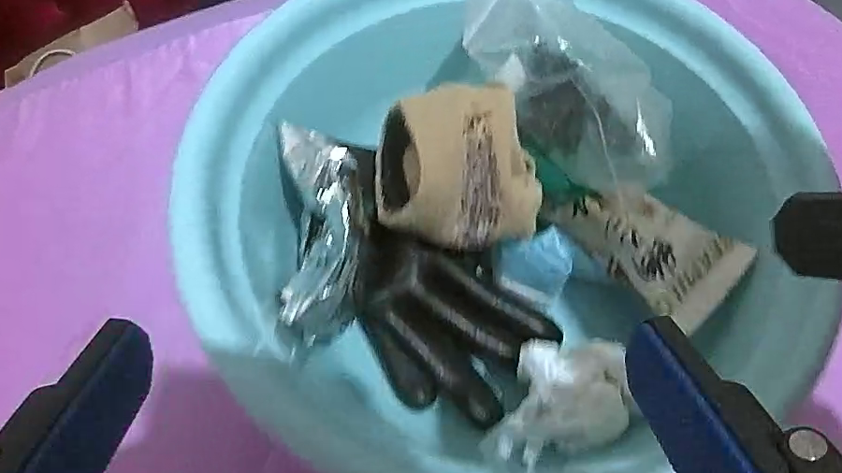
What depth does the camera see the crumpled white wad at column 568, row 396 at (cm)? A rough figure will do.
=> 20
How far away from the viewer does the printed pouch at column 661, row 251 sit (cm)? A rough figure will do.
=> 22
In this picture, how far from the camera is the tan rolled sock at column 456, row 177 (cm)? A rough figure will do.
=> 22
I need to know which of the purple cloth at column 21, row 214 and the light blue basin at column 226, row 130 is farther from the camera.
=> purple cloth
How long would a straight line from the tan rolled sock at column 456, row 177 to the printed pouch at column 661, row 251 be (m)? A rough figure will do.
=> 0.10
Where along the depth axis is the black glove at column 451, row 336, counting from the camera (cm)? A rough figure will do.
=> 24
